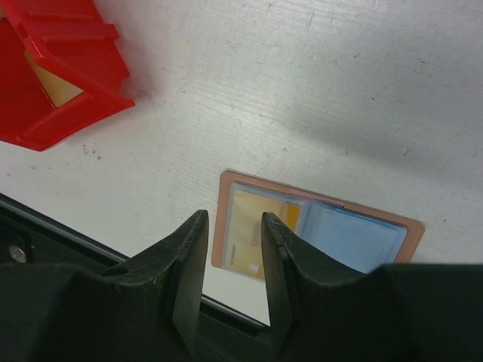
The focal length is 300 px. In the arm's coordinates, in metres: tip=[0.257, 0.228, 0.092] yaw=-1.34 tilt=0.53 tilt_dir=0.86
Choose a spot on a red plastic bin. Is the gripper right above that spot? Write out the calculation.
Red plastic bin: pixel (63, 67)
Going straight down, the gripper lands at: (275, 155)
Error right in the image ≈ -0.117 m
Error up in the image ≈ 0.066 m
Image right, in the arm's axes = (cos(yaw), sin(yaw)) = (cos(-1.34), sin(-1.34)) = (0.229, -0.973)
Image up, in the arm's axes = (-sin(yaw), cos(yaw)) = (0.973, 0.229)
Move = error right × image right + error up × image up = -0.117 × (0.229, -0.973) + 0.066 × (0.973, 0.229) = (0.037, 0.129) m
Target = tip + move = (0.257, 0.228) + (0.037, 0.129) = (0.294, 0.357) m
Length of the move = √(0.037² + 0.129²) = 0.134 m
Lined up (within 0.02 m)? 0.134 ≥ 0.02, so no
